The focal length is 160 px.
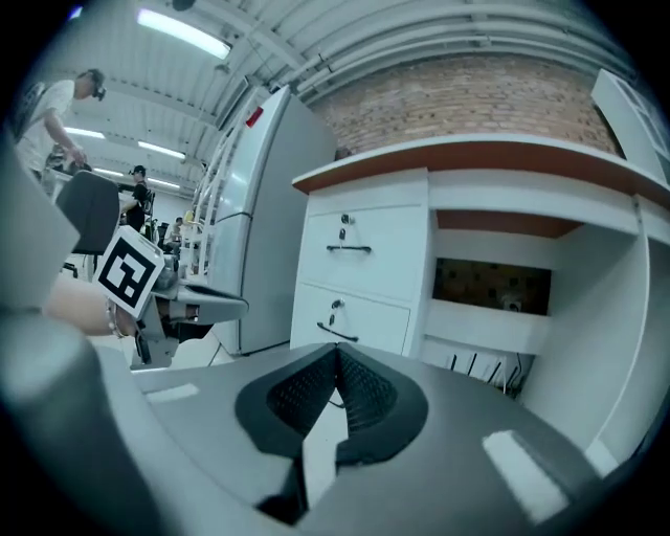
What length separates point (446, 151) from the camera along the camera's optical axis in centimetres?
19.9

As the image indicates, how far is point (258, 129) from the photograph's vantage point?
2.204ft

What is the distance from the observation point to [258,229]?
2.186 feet

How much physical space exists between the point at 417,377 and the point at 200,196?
2297mm

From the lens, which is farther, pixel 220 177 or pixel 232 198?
pixel 220 177

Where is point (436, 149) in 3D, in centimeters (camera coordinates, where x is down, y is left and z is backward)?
(-19.2, -16.2, -20.3)

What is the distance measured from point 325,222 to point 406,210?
0.672 ft

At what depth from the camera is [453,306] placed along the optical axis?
0.53 meters

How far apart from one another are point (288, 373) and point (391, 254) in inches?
10.55

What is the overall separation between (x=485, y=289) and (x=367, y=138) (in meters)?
1.20

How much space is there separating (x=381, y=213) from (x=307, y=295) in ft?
0.91

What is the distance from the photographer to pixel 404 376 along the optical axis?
0.06 meters

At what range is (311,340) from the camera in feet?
1.28

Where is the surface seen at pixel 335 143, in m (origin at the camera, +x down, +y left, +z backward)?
(-0.925, 0.021, -1.039)

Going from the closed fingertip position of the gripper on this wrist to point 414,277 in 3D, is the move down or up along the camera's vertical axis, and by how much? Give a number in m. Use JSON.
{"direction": "up", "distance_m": 0.029}

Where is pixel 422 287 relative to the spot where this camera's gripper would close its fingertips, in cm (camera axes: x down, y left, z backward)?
(-1.2, -15.7, -15.5)

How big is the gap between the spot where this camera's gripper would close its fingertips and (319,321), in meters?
0.29

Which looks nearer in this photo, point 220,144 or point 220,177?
point 220,177

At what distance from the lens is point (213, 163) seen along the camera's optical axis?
1239mm

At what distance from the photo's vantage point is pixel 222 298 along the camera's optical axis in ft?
0.59

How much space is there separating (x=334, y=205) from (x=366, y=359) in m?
0.37

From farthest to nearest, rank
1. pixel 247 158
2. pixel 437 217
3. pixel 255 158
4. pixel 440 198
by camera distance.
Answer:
pixel 247 158 → pixel 255 158 → pixel 437 217 → pixel 440 198

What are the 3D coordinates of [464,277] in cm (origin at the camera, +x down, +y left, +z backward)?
(6.2, -58.2, -61.6)

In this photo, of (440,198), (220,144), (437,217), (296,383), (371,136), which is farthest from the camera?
(220,144)

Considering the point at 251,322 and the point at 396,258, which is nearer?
the point at 396,258

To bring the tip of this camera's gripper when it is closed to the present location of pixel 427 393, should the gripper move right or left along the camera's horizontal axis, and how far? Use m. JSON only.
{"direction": "right", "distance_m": 0.043}

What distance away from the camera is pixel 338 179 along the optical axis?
36.3 cm
